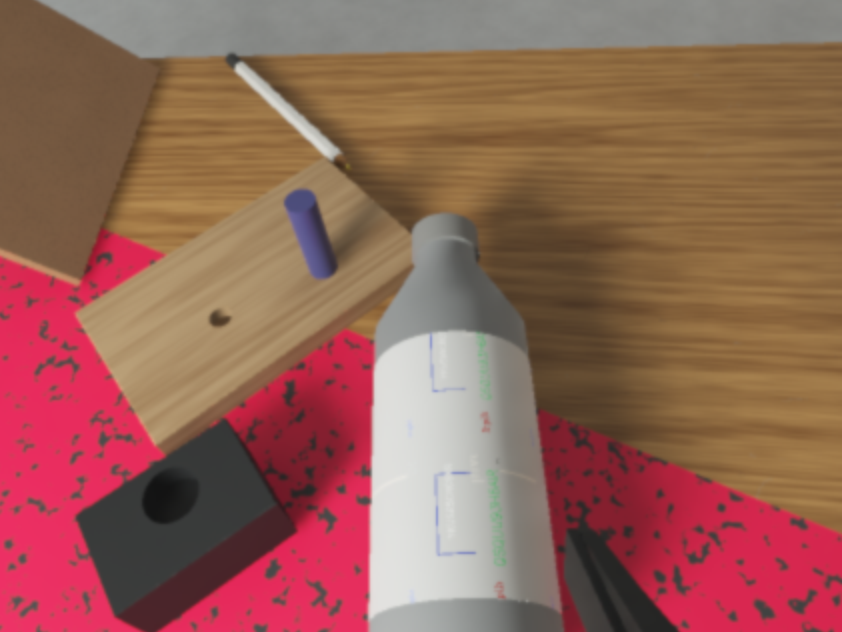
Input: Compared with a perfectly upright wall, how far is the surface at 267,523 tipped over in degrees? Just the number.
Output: 1
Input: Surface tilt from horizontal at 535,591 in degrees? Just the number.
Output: 48
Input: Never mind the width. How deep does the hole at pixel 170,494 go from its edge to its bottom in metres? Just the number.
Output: 0.012
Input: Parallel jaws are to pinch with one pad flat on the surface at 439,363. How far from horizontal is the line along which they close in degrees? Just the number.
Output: 85
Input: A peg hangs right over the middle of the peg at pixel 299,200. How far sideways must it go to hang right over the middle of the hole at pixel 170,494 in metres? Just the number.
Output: 0.125
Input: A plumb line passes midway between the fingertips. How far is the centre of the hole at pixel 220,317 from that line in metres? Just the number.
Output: 0.178
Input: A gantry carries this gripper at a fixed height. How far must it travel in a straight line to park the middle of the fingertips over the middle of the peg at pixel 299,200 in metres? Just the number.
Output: 0.186
